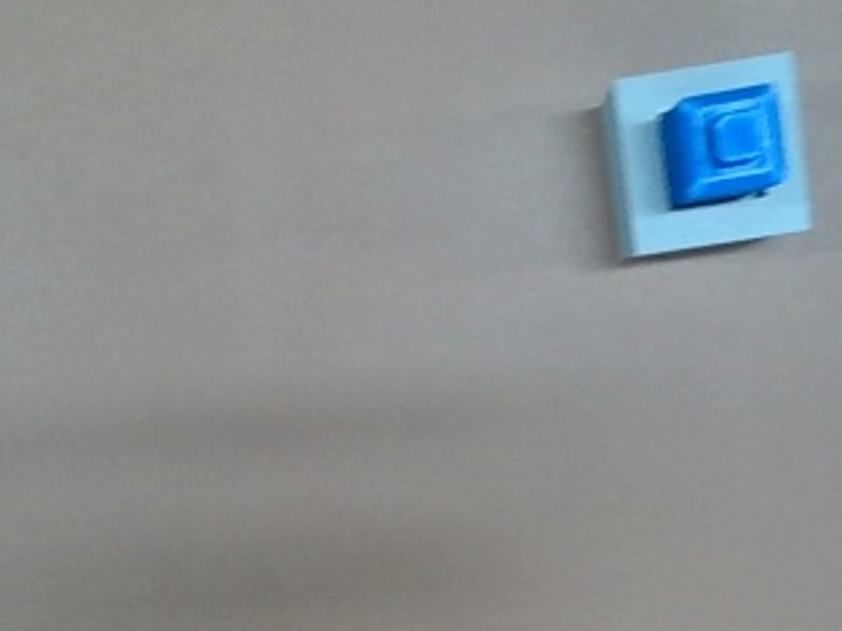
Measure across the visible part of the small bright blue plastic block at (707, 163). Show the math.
True size ≈ 9.0 cm
Edges: (695, 67), (719, 245)
Size in the image = sqrt((719 - 695)^2 + (245 - 67)^2) = 180 px
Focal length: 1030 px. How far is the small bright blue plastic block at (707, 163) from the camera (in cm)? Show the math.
Depth = focal length * true size / size in the image = 1030 * 9.0 / 180 = 51.5 cm
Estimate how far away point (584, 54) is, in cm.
59.5
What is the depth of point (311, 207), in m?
0.613
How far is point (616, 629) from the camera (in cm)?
63.3
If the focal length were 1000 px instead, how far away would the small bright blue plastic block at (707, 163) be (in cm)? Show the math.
Depth = focal length * true size / size in the image = 1000 * 9.0 / 180 = 50.0 cm
